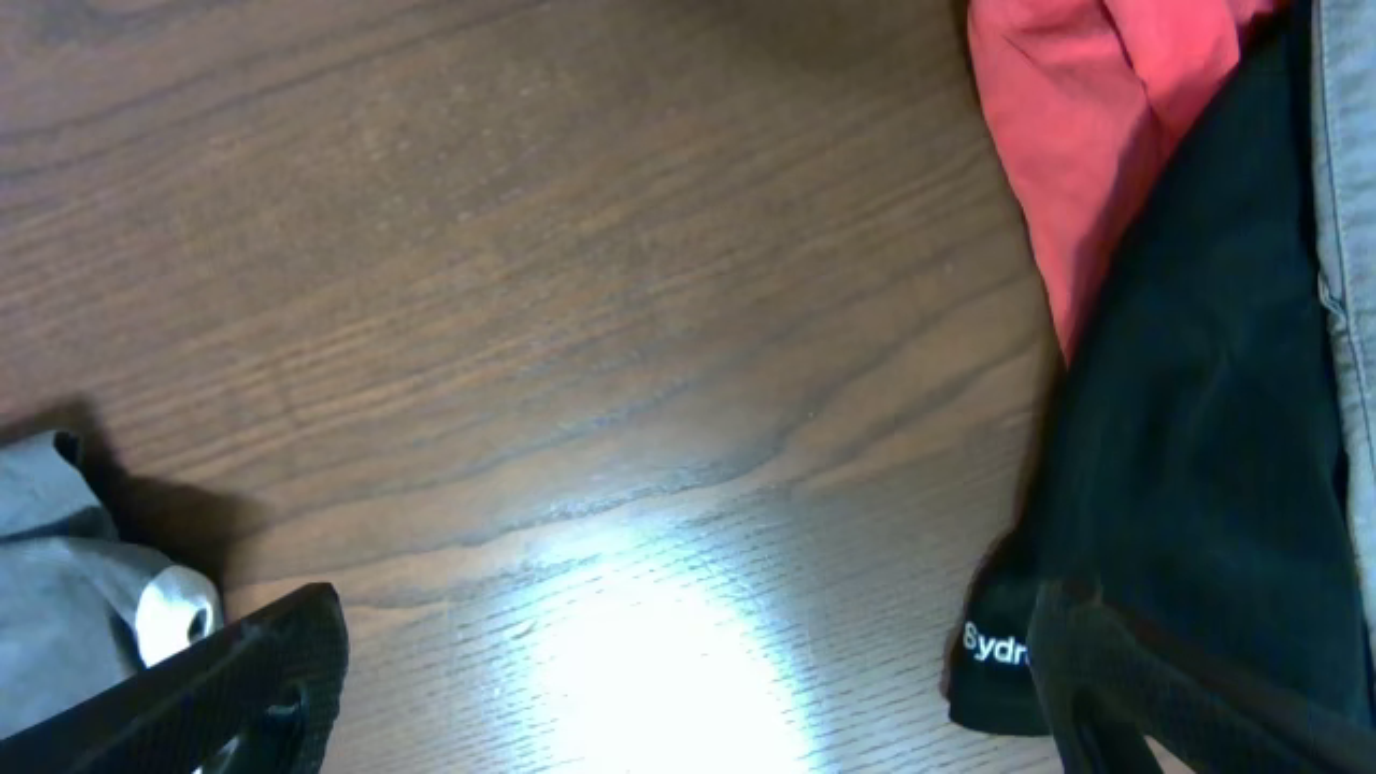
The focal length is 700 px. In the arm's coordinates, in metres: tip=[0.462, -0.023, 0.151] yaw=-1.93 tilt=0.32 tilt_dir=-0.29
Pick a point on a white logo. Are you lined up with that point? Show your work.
White logo: at (1005, 648)
Where the gripper would land: (694, 434)
Gap right in the image ≈ 0.112 m
Gap up in the image ≈ -0.077 m
Image right, in the arm's axes = (cos(yaw), sin(yaw)) = (cos(-1.93), sin(-1.93)) = (-0.352, -0.936)
Image up, in the arm's axes = (-sin(yaw), cos(yaw)) = (0.936, -0.352)
Move = gap right × image right + gap up × image up = 0.112 × (-0.352, -0.936) + (-0.077) × (0.936, -0.352) = (-0.111, -0.078) m
New position = tip + move = (0.462, -0.023) + (-0.111, -0.078) = (0.351, -0.101) m
Distance to move = √((-0.111)² + (-0.078)²) = 0.136 m
Lined up (within 0.02 m)? 0.136 ≥ 0.02, so no
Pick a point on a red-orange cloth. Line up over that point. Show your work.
Red-orange cloth: at (1101, 72)
Where the gripper would land: (694, 434)
Gap right in the image ≈ 0.133 m
Gap up in the image ≈ 0.124 m
Image right, in the arm's axes = (cos(yaw), sin(yaw)) = (cos(-1.93), sin(-1.93)) = (-0.352, -0.936)
Image up, in the arm's axes = (-sin(yaw), cos(yaw)) = (0.936, -0.352)
Move = gap right × image right + gap up × image up = 0.133 × (-0.352, -0.936) + 0.124 × (0.936, -0.352) = (0.069, -0.168) m
New position = tip + move = (0.462, -0.023) + (0.069, -0.168) = (0.531, -0.191) m
Distance to move = √(0.069² + (-0.168)²) = 0.182 m
Lined up already (within 0.02 m)? 0.182 ≥ 0.02, so no
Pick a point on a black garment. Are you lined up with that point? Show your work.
Black garment: at (1183, 514)
Where the gripper would land: (694, 434)
Gap right in the image ≈ 0.170 m
Gap up in the image ≈ -0.025 m
Image right, in the arm's axes = (cos(yaw), sin(yaw)) = (cos(-1.93), sin(-1.93)) = (-0.352, -0.936)
Image up, in the arm's axes = (-sin(yaw), cos(yaw)) = (0.936, -0.352)
Move = gap right × image right + gap up × image up = 0.170 × (-0.352, -0.936) + (-0.025) × (0.936, -0.352) = (-0.083, -0.150) m
New position = tip + move = (0.462, -0.023) + (-0.083, -0.150) = (0.379, -0.173) m
Distance to move = √((-0.083)² + (-0.150)²) = 0.171 m
Lined up (within 0.02 m)? 0.171 ≥ 0.02, so no
